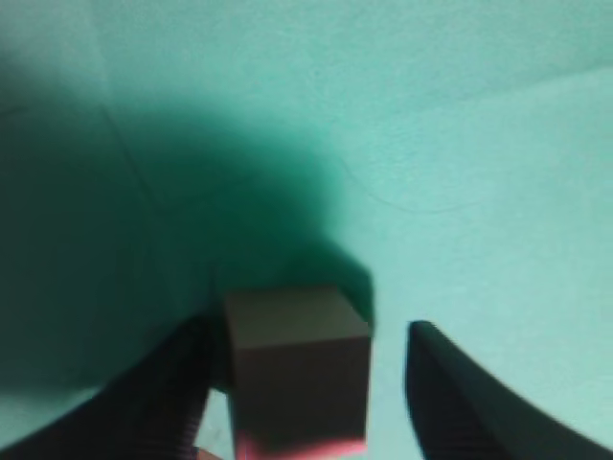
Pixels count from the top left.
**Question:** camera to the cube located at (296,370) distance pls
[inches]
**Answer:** 3.9 inches

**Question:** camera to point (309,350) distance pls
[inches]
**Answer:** 3.9 inches

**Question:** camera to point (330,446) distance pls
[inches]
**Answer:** 4.3 inches

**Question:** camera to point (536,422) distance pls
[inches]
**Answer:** 2.9 inches

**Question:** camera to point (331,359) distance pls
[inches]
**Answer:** 4.0 inches

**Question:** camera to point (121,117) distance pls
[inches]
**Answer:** 4.2 inches

